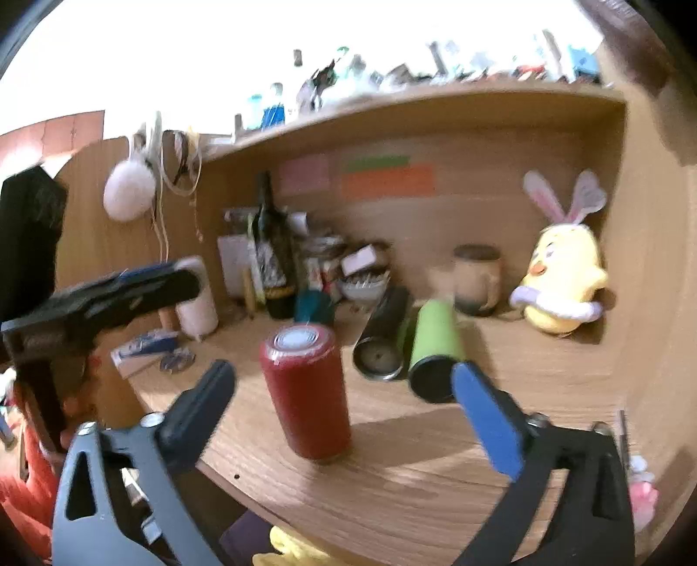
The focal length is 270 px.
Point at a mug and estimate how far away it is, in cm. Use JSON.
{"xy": [478, 262], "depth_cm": 41.0}
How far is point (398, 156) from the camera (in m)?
0.498
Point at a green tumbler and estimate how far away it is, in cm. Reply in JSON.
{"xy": [436, 350], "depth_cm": 26.5}
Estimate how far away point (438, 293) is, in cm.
55.9
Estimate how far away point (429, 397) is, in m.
0.273
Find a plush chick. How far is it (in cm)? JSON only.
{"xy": [565, 270], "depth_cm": 29.0}
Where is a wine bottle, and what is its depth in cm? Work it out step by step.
Location: (269, 228)
Edge pixels: (255, 248), (291, 242)
Span in the image = sqrt((291 - 255)**2 + (248 - 242)**2) = 36 px
Physical span ~ 7.0 cm
Distance from the camera = focal length * physical span / span in the image = 270 * 7.0 / 36 = 52.5 cm
